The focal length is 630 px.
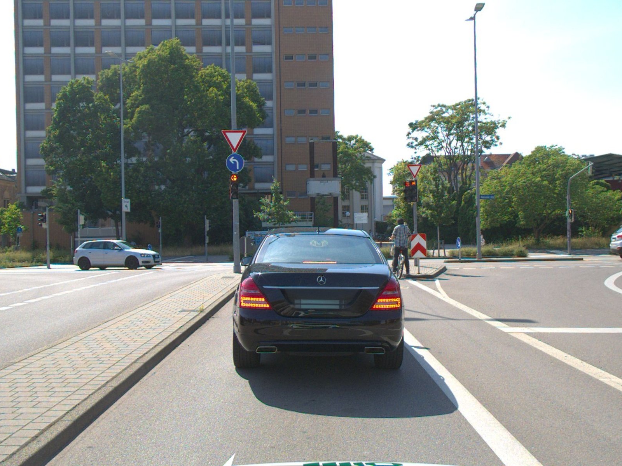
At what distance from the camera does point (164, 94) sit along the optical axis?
192ft

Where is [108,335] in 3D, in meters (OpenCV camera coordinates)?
(-2.69, 1.30, 8.39)

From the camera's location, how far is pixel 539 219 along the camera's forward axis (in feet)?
198

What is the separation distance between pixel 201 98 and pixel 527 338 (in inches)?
2134

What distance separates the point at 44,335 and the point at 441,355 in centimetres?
574

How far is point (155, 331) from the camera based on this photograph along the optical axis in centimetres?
866

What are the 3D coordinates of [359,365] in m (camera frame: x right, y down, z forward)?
(0.52, 1.36, 6.74)

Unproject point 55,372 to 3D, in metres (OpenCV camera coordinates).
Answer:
(-2.50, 1.30, 6.19)

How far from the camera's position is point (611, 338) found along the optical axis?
9002mm

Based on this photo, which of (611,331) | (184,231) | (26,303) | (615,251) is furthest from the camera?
(184,231)

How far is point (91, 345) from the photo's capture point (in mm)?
7712

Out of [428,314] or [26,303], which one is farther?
[26,303]

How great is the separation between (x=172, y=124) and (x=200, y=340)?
52.4 metres

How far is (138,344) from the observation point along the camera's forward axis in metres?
7.70

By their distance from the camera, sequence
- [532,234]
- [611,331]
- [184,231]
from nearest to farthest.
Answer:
1. [611,331]
2. [532,234]
3. [184,231]

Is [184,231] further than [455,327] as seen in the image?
Yes

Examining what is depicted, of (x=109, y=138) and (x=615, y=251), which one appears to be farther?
(x=109, y=138)

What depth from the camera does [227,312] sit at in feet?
38.0

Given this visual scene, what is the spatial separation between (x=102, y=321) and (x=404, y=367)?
18.8 ft

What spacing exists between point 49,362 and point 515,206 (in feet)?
160

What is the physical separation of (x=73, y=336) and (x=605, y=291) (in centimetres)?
1284

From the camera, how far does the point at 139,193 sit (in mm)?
57533

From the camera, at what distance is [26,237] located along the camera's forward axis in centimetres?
7369
